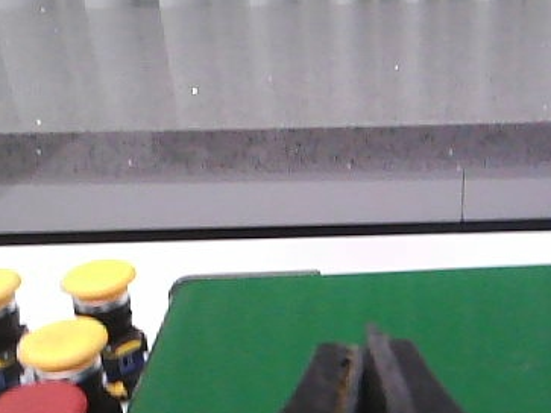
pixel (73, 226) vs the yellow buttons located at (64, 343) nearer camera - the yellow buttons located at (64, 343)
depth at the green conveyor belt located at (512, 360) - 12.3 inches
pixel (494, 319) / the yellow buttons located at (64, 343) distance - 7.8 inches
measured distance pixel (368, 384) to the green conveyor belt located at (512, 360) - 8.7 inches
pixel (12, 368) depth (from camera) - 16.1 inches
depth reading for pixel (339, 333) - 13.6 inches
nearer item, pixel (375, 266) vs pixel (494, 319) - pixel (494, 319)
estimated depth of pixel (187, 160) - 22.8 inches
